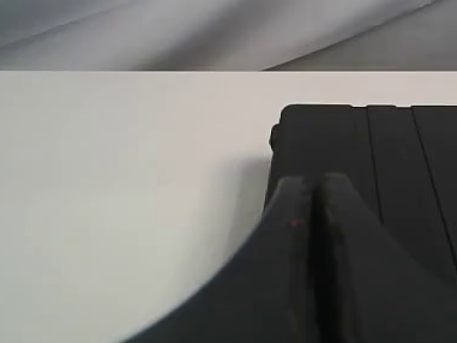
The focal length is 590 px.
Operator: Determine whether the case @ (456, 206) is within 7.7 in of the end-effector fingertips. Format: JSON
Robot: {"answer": false}
